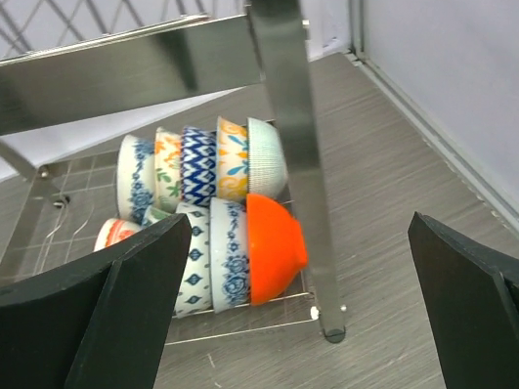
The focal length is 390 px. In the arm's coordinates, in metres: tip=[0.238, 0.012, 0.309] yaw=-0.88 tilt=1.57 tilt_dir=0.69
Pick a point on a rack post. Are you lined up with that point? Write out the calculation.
Rack post: at (289, 134)
Spot straight below the gripper: (346, 387)
Gap right in the image ≈ -0.005 m
Gap up in the image ≈ 0.049 m
Image right, in the arm's axes = (cos(yaw), sin(yaw)) = (cos(-0.88), sin(-0.88)) = (0.637, -0.771)
Image up, in the arm's axes = (-sin(yaw), cos(yaw)) = (0.771, 0.637)
Move = gap right × image right + gap up × image up = -0.005 × (0.637, -0.771) + 0.049 × (0.771, 0.637) = (0.035, 0.035) m
Target = tip + move = (0.238, 0.012) + (0.035, 0.035) = (0.273, 0.047) m
Distance to move = √(0.035² + 0.035²) = 0.049 m
Lined up (within 0.02 m)? 0.049 ≥ 0.02, so no
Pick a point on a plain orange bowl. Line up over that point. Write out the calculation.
Plain orange bowl: at (276, 246)
Spot straight below the gripper: (346, 387)
Gap right in the image ≈ -0.052 m
Gap up in the image ≈ 0.095 m
Image right, in the arm's axes = (cos(yaw), sin(yaw)) = (cos(-0.88), sin(-0.88)) = (0.637, -0.771)
Image up, in the arm's axes = (-sin(yaw), cos(yaw)) = (0.771, 0.637)
Move = gap right × image right + gap up × image up = -0.052 × (0.637, -0.771) + 0.095 × (0.771, 0.637) = (0.040, 0.101) m
Target = tip + move = (0.238, 0.012) + (0.040, 0.101) = (0.278, 0.113) m
Distance to move = √(0.040² + 0.101²) = 0.109 m
Lined up already (within 0.02 m)? 0.109 ≥ 0.02, so no
